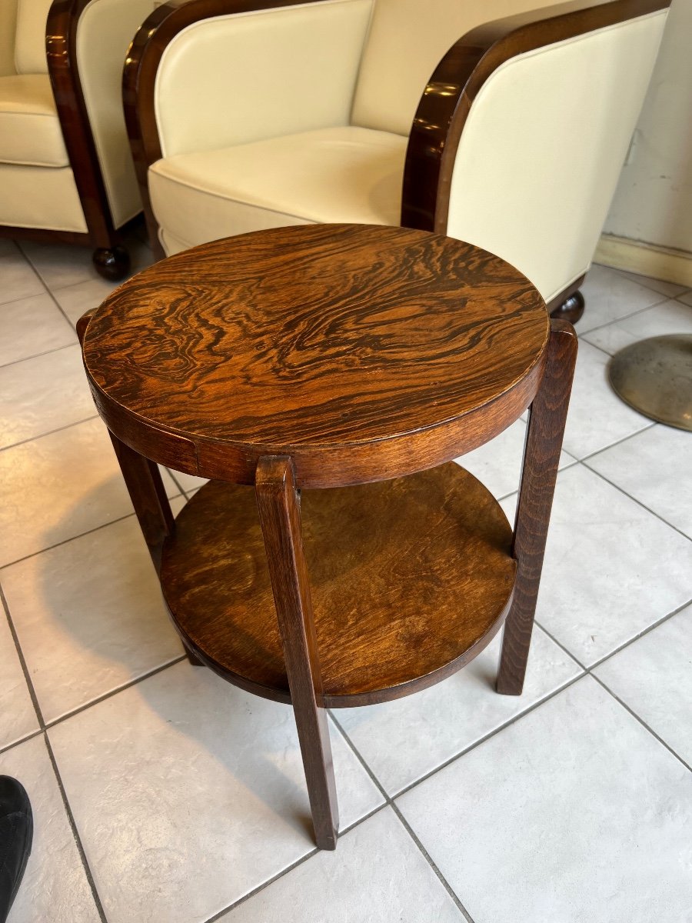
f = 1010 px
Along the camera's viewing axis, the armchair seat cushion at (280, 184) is 1883 mm out.
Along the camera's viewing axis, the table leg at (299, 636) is 1093 mm out.
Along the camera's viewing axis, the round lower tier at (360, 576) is 1360 mm out.
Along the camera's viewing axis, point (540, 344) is 1131 mm out.
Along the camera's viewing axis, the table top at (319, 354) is 1135 mm out.
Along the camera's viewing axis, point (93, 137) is 2498 mm out.
